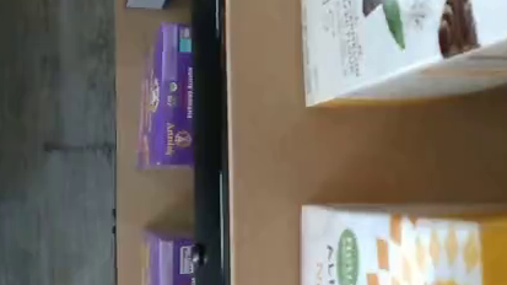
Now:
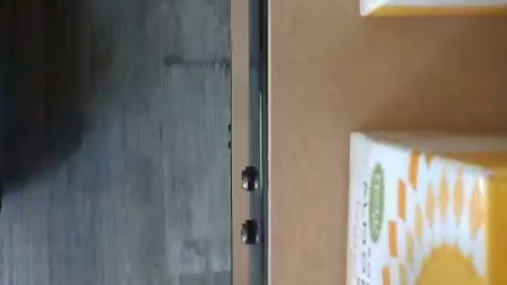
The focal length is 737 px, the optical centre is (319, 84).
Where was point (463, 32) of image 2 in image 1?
[388, 119]
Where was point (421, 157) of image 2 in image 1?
[404, 218]
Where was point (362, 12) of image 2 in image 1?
[309, 104]
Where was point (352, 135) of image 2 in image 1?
[304, 208]
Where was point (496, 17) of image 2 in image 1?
[413, 106]
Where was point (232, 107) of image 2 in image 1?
[117, 192]
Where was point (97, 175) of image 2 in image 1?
out of view
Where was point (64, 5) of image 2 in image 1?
out of view
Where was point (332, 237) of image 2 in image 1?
out of view
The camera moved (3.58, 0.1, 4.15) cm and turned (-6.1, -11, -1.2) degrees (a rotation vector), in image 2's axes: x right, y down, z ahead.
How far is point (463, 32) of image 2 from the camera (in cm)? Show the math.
Match in image 1: (388, 119)
Lens distortion: small
Corrected for the turn = (388, 119) rotated by (6.1, 11, 1.2) degrees = (535, 43)
Shift in x = 535 − 463 = 72 px
Pixels from centre = 535 − 319 = 216 px
Depth = (focal length × move right − pixels from centre × move ahead) ÷ shift = (737 × 3.58 − 216 × 4.15) ÷ 72 = (2638.46 − 896.4) ÷ 72 = 1742.06 ÷ 72 = 24.2 cm
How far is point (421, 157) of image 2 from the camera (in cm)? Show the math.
Match in image 1: (404, 218)
Lens distortion: small
Corrected for the turn = (404, 218) rotated by (6.1, 11, 1.2) degrees = (548, 145)
Shift in x = 548 − 421 = 127 px
Pixels from centre = 548 − 319 = 229 px
Depth = (focal length × move right − pixels from centre × move ahead) ÷ shift = (737 × 3.58 − 229 × 4.15) ÷ 127 = (2638.46 − 950.35) ÷ 127 = 1688.11 ÷ 127 = 13.3 cm
